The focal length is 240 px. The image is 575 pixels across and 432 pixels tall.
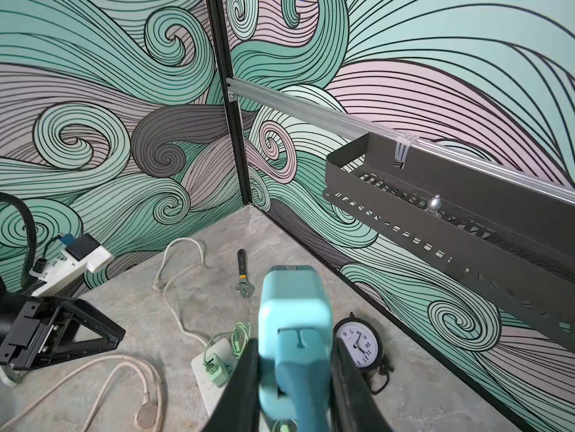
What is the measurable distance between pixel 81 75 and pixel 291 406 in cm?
68.8

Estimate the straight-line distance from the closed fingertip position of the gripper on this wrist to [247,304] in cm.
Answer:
55.3

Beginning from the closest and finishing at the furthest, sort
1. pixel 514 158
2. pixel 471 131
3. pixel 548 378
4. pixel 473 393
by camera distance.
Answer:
pixel 514 158 < pixel 471 131 < pixel 548 378 < pixel 473 393

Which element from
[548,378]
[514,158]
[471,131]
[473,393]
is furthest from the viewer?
[473,393]

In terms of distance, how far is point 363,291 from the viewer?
26.37 inches

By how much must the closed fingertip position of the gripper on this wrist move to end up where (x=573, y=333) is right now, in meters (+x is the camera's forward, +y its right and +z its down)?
(0.101, 0.237, 0.043)

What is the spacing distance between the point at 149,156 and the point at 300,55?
46.4 centimetres

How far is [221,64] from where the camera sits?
666 millimetres

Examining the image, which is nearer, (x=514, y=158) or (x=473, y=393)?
(x=514, y=158)

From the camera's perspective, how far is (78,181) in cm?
59.1

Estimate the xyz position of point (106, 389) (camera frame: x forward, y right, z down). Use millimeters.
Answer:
(496, -357, 321)

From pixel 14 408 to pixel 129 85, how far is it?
2.119 feet

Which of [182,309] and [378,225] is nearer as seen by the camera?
[378,225]

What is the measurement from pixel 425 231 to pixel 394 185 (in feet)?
0.469

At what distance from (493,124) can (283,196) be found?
54.2cm

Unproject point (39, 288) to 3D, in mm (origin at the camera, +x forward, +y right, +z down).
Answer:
(311, -306, 84)

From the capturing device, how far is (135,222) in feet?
2.373

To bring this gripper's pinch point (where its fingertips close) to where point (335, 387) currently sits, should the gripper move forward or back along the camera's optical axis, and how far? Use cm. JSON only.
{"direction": "back", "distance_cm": 2.2}

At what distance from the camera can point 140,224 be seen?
0.734m

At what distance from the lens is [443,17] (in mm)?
296

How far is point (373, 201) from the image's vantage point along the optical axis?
11.67 inches

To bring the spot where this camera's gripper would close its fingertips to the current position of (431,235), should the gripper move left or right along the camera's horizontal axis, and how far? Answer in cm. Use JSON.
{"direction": "right", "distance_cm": 15.4}

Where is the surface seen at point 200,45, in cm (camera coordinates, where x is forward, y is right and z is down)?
(62.3, -22.2, -40.9)

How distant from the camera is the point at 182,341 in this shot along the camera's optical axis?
55.5 cm

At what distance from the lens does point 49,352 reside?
0.930 ft

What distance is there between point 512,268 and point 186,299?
0.642 m
